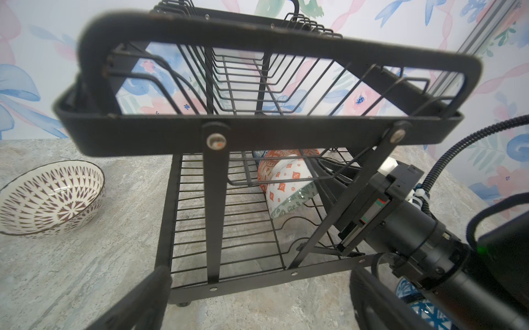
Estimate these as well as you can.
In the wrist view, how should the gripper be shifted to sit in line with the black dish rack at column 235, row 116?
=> 0.009 m to the left, 0.072 m up
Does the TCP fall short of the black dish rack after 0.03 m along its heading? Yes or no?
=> no
